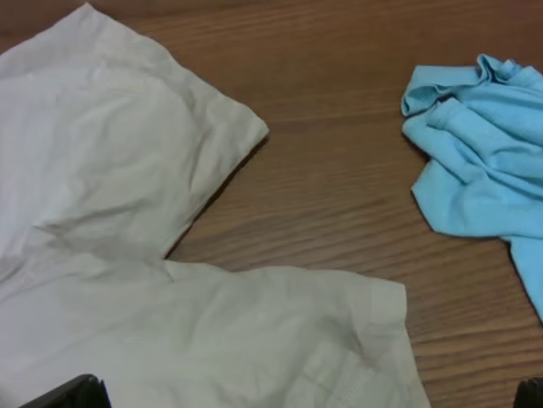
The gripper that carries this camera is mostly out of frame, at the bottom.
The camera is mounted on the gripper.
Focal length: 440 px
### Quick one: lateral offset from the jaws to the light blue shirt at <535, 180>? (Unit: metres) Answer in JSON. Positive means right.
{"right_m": 0.184}

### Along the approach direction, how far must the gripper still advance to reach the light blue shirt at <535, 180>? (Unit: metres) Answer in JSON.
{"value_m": 0.275}

